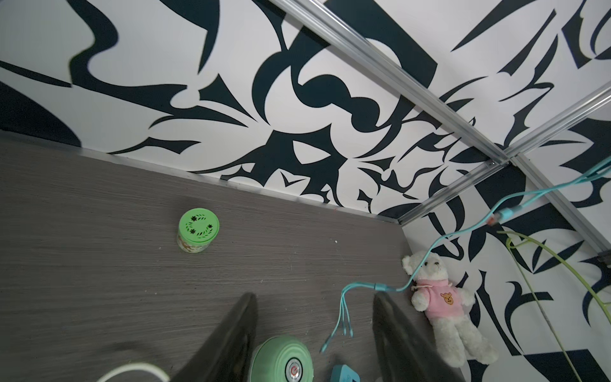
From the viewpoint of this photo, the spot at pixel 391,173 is 0.710 metres away.
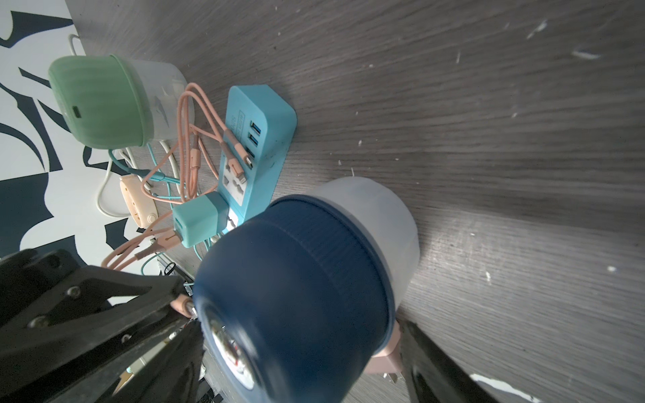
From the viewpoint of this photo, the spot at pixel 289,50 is 0.166 metres away.
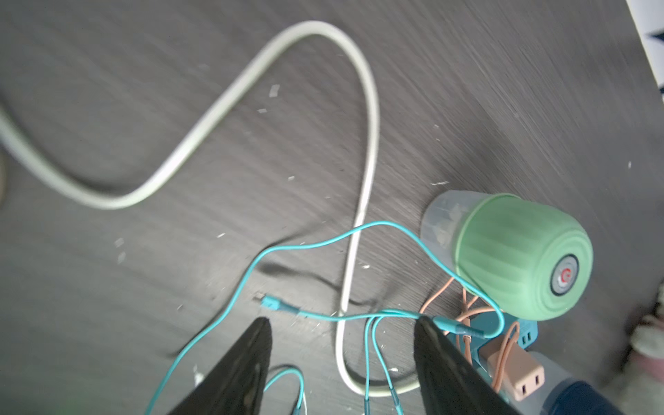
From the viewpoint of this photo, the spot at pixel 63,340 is 0.167 metres away.
